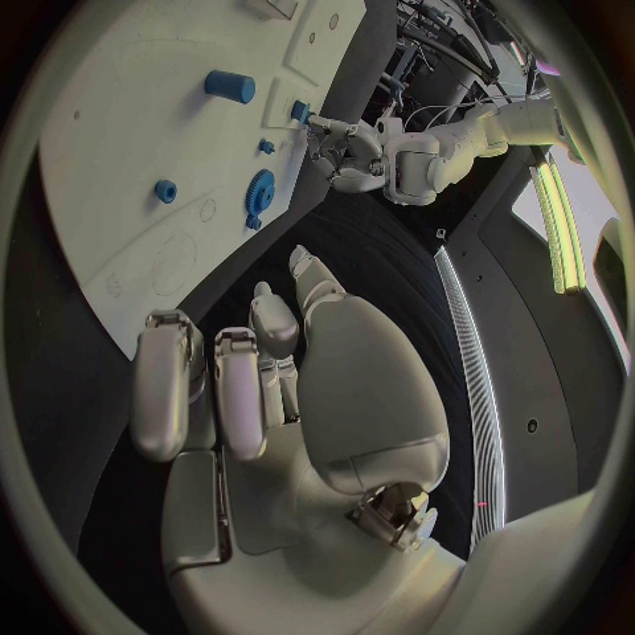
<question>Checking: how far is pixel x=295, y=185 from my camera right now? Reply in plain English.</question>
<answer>37.8 cm or so.</answer>
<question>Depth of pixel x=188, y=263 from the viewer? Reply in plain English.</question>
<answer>Approximately 18.0 cm.</answer>
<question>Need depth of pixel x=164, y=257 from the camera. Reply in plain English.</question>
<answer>It's roughly 13.8 cm from the lens.</answer>
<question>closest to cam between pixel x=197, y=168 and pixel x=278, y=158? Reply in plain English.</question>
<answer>That would be pixel x=197, y=168.</answer>
